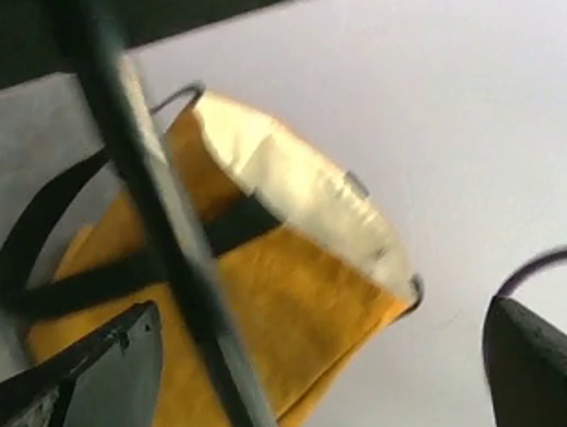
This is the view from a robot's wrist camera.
Compare the depth of the spot at pixel (63,244) and the spot at pixel (316,82). Which is farther? the spot at pixel (316,82)
How far would I have to move to get from the spot at pixel (63,244) to the spot at pixel (490,61) in a straight line, in cm? approx. 48.4 cm
Give an estimate of the distance between the spot at pixel (277,387) and the spot at pixel (87,405). Answer in cm. approx. 47.8 cm
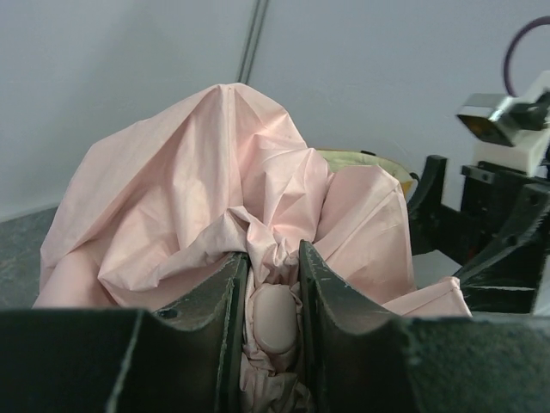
Compare the depth of the spot at pixel (56,119) and the spot at pixel (436,140). Which is farther? the spot at pixel (436,140)
How far would I have to move to get from the spot at pixel (513,145) to the spot at pixel (56,119) in a straight line, in cm? approx. 69.8 cm
Give an estimate of the distance between the spot at pixel (436,140) and the spot at pixel (155,29). Answer in cm. approx. 63.5 cm
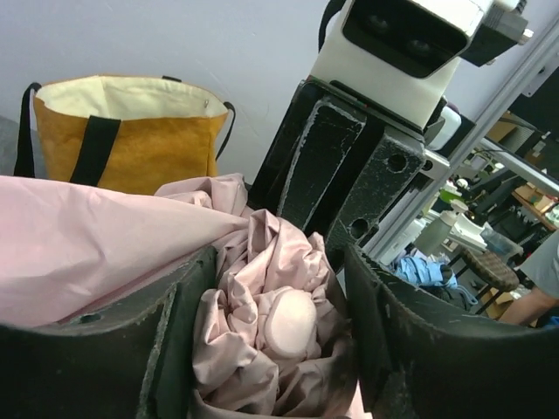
Compare the depth of the spot at pixel (493,188) and the spot at pixel (501,12). Which is farther? the spot at pixel (493,188)
How far would I have to move to get from the spot at pixel (153,236) to the spot at pixel (134,348) in a straight line, in cm? approx. 9.2 cm
Give an estimate of the distance between the spot at pixel (39,301) and the spot at pixel (493,188). Answer in cm. approx. 143.2 cm
